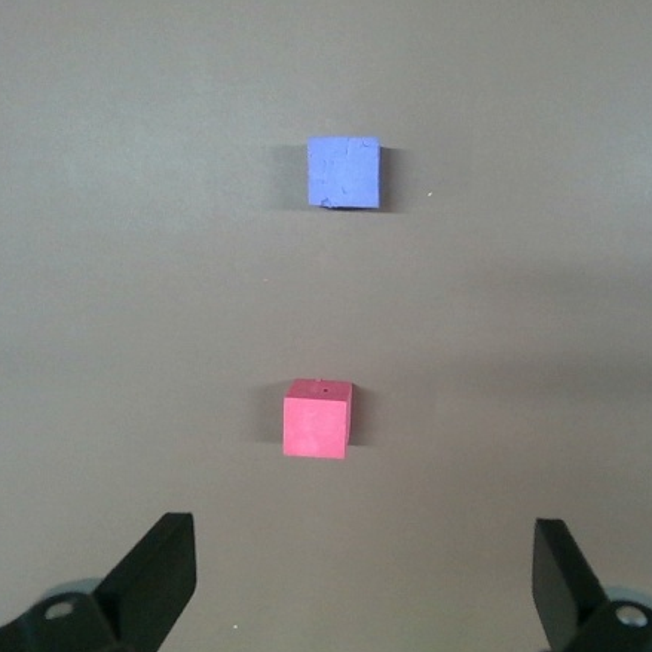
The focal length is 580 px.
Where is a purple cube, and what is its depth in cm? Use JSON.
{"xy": [342, 162], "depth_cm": 50.2}
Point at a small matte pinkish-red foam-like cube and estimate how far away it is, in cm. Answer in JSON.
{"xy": [315, 401], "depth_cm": 54.5}
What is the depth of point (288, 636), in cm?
66.5
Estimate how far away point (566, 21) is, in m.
0.53
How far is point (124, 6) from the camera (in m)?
0.52
